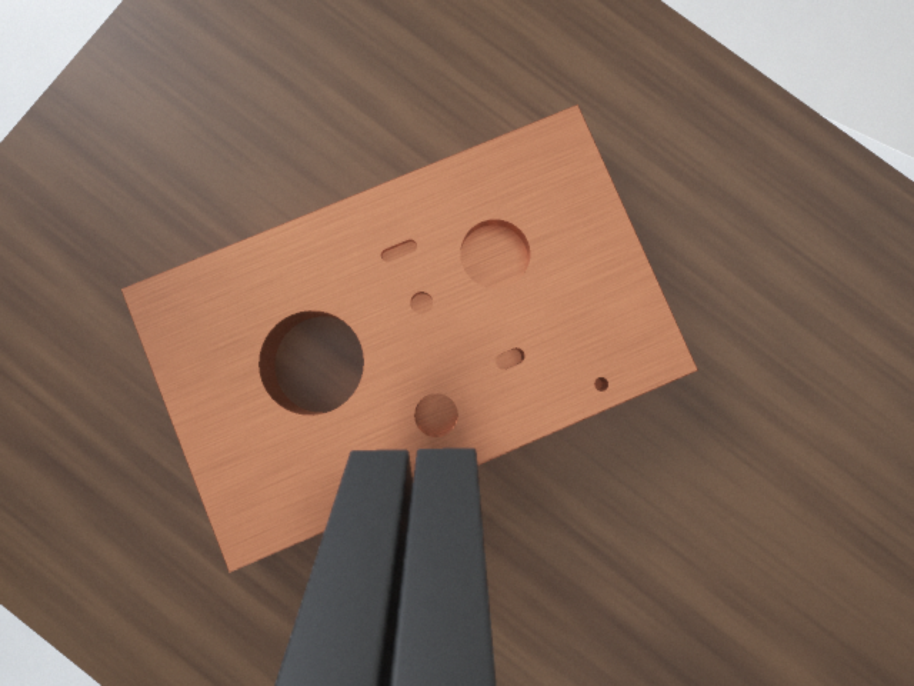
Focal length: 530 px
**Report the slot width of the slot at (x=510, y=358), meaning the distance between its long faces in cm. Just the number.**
0.6

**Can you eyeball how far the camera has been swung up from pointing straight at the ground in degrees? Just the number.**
4

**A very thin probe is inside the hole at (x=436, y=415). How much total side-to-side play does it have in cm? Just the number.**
1.6

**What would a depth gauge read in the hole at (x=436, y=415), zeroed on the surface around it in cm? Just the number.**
1.1

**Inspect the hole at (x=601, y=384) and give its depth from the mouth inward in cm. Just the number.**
0.8

